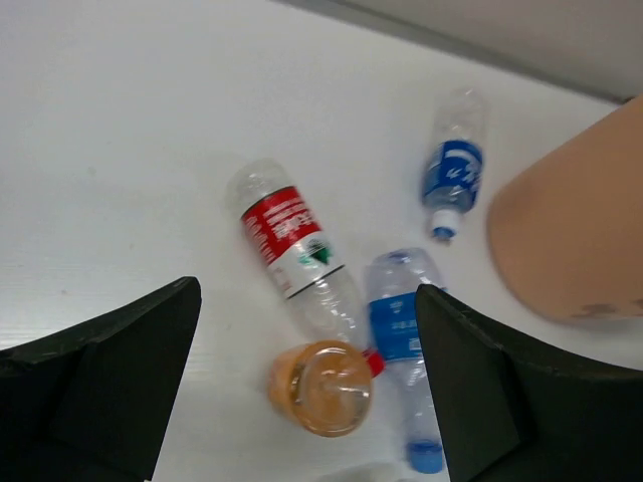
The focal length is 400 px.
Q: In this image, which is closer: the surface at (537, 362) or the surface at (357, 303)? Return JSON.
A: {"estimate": "surface at (537, 362)"}
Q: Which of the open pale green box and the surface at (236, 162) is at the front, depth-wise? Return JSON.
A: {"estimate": null}
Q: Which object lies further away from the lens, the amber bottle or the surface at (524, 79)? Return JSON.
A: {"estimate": "surface at (524, 79)"}
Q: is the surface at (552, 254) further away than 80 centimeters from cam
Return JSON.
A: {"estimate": false}
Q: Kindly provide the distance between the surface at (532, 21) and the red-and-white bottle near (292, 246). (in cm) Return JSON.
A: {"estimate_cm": 56.6}
